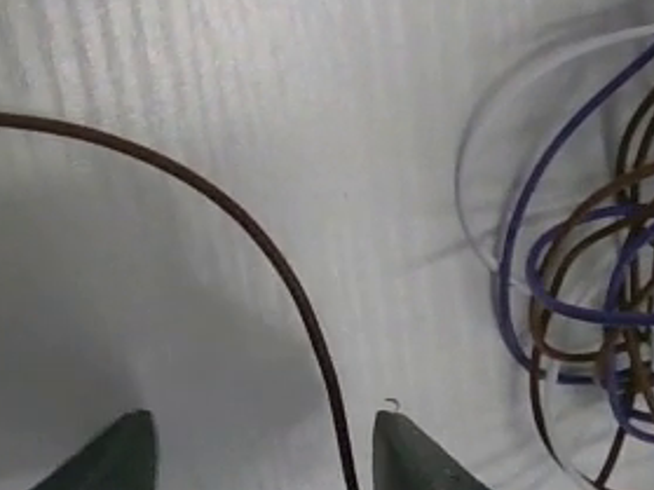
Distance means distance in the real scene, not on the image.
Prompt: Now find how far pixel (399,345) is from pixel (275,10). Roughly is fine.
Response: 6 centimetres.

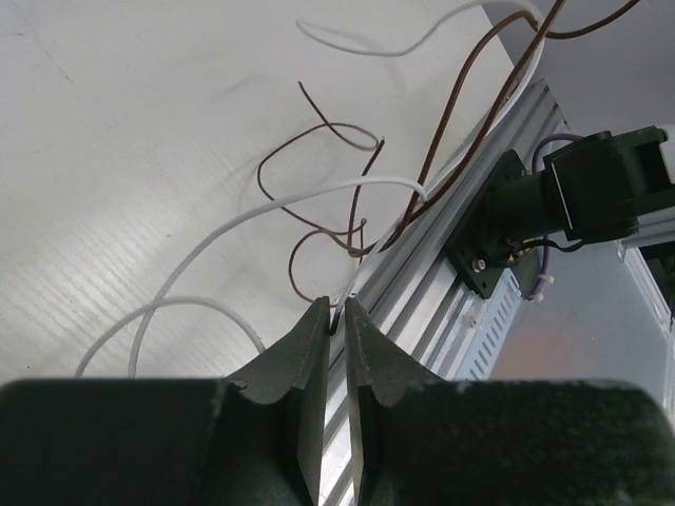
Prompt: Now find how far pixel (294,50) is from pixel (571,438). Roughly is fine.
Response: 34 centimetres.

